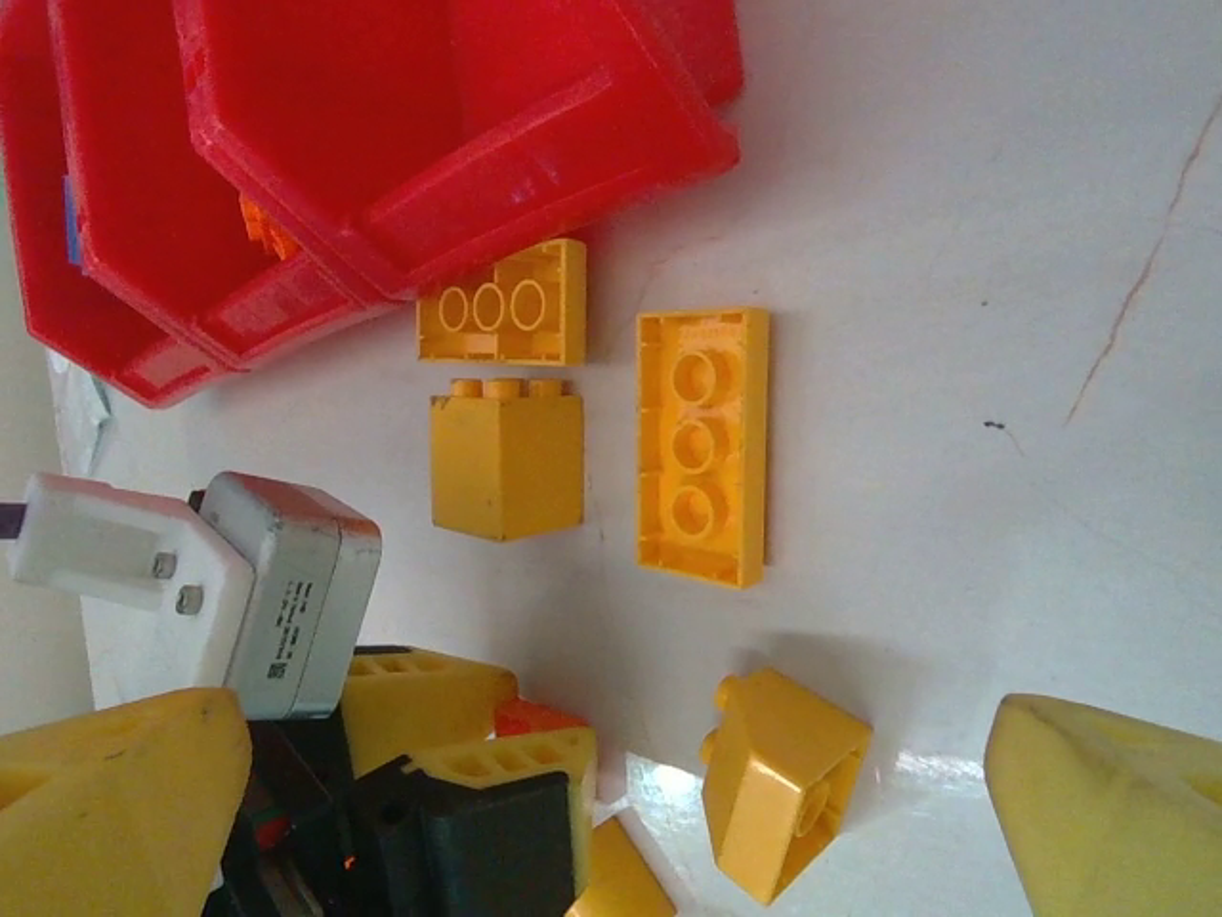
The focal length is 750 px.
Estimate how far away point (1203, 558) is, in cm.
12.3
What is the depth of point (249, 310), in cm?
26.5
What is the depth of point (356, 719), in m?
0.21
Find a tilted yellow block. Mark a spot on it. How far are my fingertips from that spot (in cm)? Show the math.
Where the fingertips would meet: at (618, 726), depth ~ 9.4 cm
Tilted yellow block: at (783, 805), depth ~ 14.6 cm
Ahead = object depth - fingertip depth = 14.6 - 9.4 = 5.2 cm
Right of the fingertips ~ 3.3 cm
Down from the fingertips ~ 3.4 cm
Distance = sqrt(ahead**2 + right**2 + down**2) = sqrt(5.2**2 + 3.3**2 + 3.4**2) = 7.0 cm
